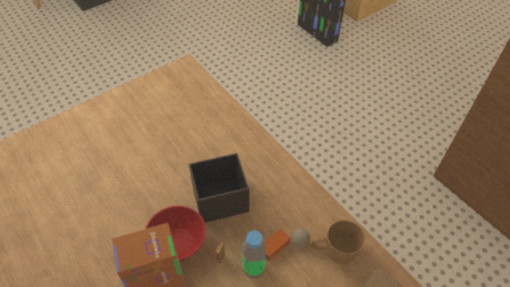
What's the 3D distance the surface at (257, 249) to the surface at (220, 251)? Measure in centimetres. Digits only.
10.4
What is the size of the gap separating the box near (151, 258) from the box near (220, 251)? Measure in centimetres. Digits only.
7.3
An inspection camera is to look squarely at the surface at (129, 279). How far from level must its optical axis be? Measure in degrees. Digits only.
0
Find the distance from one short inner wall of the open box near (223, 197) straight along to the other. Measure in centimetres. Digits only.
10.4
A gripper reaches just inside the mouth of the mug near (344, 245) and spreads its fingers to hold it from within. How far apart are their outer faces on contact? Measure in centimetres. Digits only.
7.4
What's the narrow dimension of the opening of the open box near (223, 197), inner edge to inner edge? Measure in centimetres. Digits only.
9.2
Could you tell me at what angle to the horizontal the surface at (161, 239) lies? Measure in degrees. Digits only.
0
